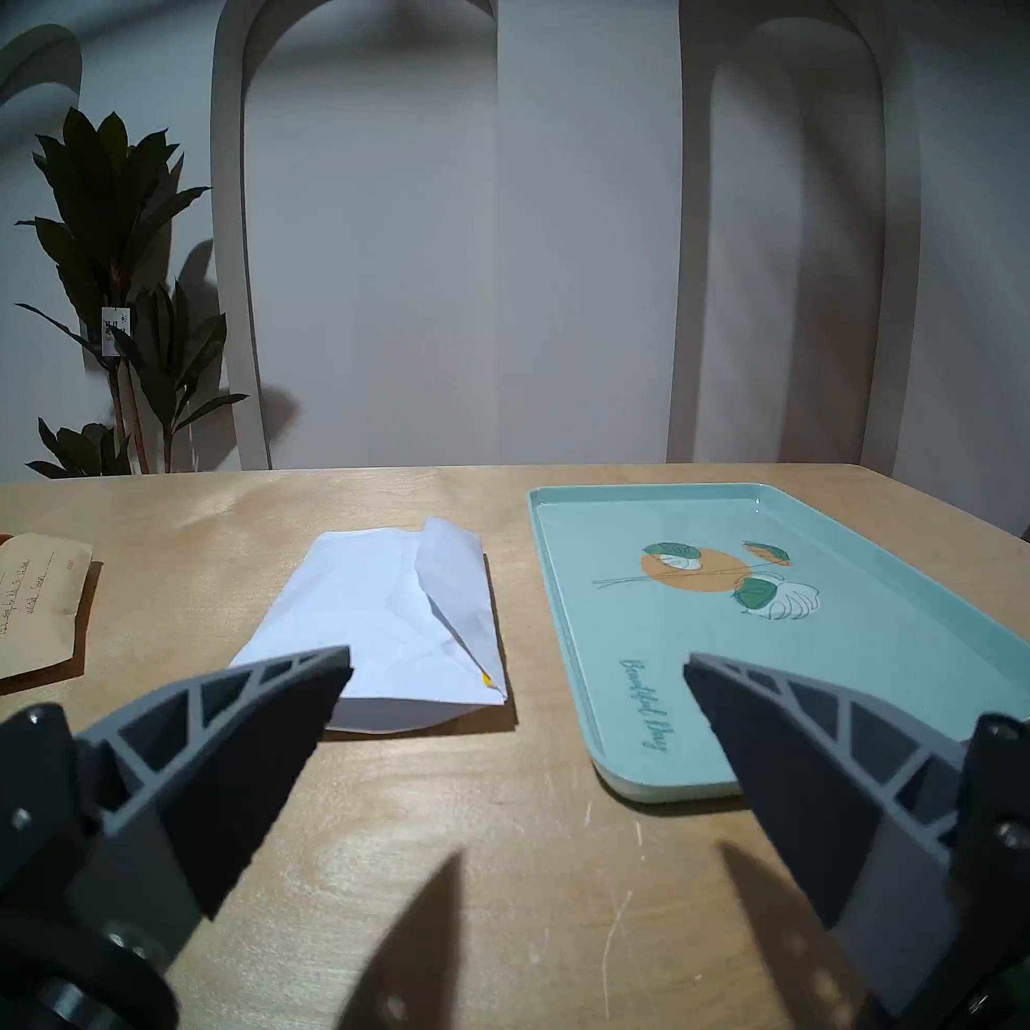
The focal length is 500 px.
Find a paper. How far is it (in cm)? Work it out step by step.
Pixel: (402, 595)
Edge pixels: (242, 649), (492, 613)
Apparent span = sqrt((492 - 242)**2 + (649 - 613)**2) = 253 px
Actual span ~ 11.9 cm
Distance from the camera = focal length * actual span / apparent span = 500 * 11.9 / 253 = 23.5 cm
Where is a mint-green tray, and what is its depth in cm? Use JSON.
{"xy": [762, 581], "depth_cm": 31.8}
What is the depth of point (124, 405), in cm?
129.5
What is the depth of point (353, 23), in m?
1.248
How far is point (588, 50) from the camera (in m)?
1.170
